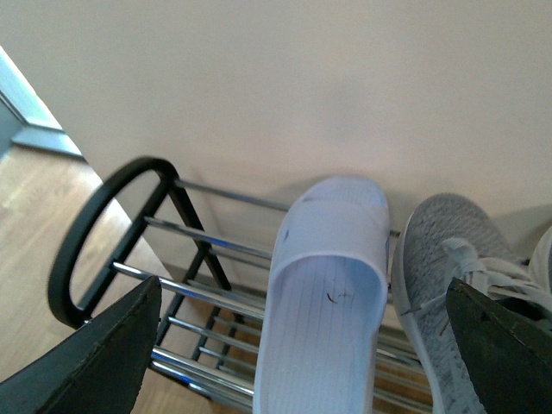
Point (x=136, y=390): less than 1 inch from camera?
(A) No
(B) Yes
A
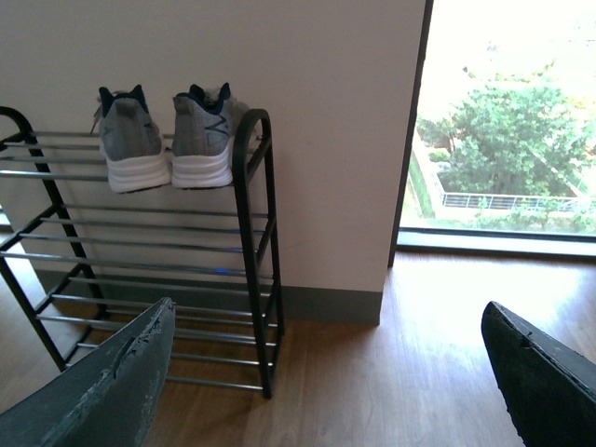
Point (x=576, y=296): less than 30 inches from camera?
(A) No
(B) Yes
A
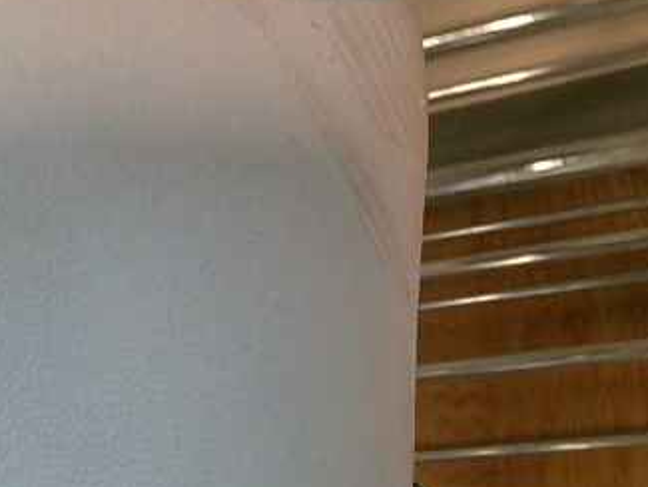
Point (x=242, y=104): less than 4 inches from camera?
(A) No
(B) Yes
B
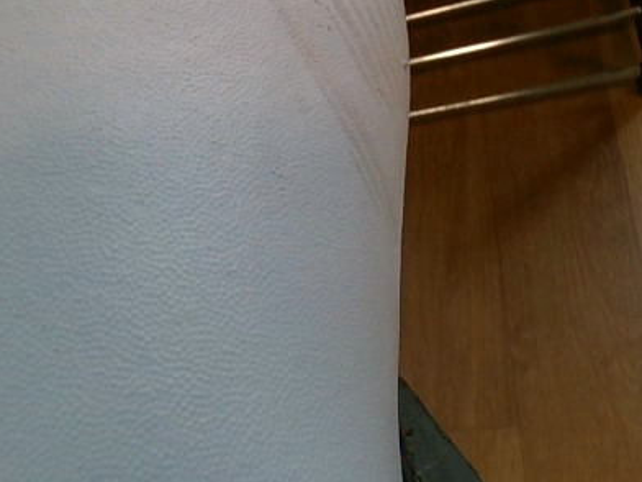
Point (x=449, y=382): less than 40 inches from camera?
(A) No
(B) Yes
B
